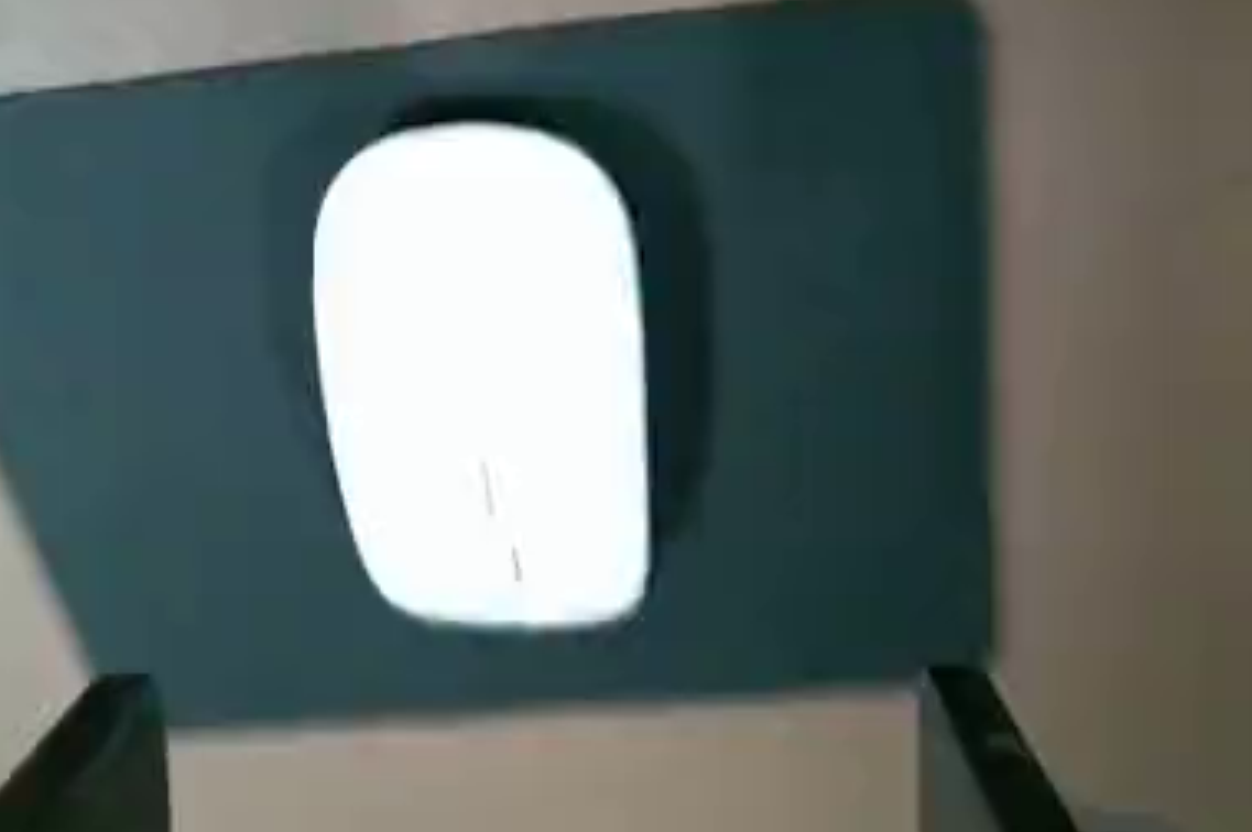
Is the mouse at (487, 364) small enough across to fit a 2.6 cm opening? no
